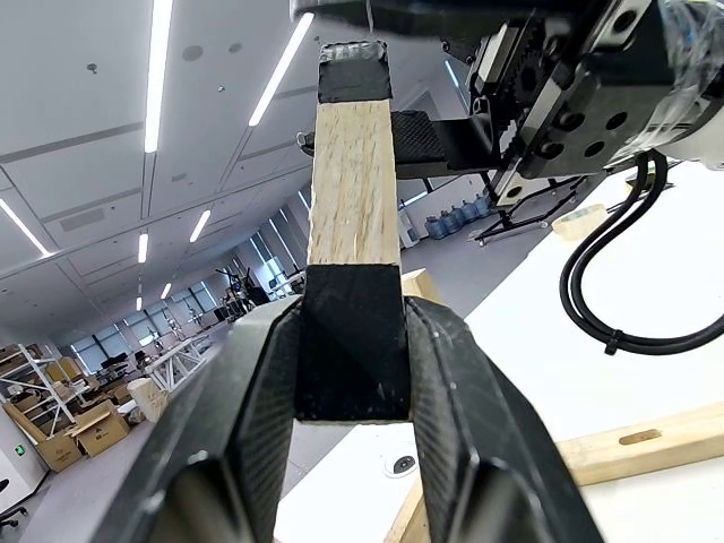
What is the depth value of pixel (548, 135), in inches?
5 inches
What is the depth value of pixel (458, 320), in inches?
3 inches
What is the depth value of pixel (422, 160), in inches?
6 inches
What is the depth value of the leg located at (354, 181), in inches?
4 inches
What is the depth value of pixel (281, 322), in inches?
3 inches
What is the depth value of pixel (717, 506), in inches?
9 inches
